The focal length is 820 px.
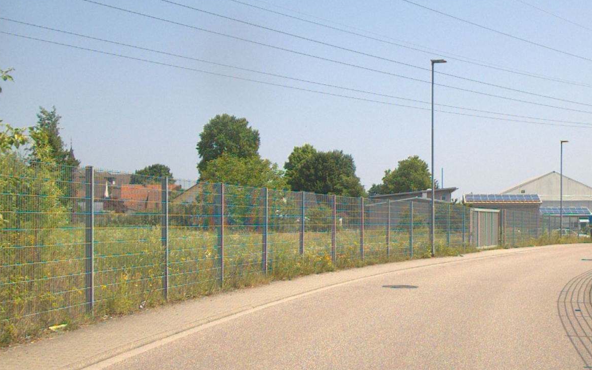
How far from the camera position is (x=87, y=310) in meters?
11.7

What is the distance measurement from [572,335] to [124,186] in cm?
693

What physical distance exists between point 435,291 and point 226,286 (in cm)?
441

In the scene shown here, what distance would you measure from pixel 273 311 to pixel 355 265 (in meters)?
11.7

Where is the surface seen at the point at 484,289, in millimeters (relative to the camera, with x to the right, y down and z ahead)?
(4158, 2207, 17674)

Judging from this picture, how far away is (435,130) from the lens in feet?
107

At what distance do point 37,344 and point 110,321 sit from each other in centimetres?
212

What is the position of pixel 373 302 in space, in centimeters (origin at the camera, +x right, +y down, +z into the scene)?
(142, 205, 1482)

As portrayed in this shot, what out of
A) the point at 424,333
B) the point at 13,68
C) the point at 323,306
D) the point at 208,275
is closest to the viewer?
the point at 13,68

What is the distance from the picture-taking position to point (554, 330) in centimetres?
1130

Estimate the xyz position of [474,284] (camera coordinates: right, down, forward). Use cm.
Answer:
(424, 226, 1905)

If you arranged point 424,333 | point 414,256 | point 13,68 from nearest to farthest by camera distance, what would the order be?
point 13,68
point 424,333
point 414,256

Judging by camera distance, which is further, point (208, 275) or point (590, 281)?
point (590, 281)

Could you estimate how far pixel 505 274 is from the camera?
74.8 ft

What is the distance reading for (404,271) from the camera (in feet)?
77.2

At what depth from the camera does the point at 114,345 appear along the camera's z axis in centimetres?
959

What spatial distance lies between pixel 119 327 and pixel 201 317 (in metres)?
1.49

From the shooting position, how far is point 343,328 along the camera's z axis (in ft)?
37.2

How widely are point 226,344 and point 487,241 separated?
1357 inches

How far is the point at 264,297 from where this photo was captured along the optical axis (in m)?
15.2

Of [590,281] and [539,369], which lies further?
[590,281]

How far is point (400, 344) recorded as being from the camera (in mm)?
9879

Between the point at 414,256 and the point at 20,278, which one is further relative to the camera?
the point at 414,256
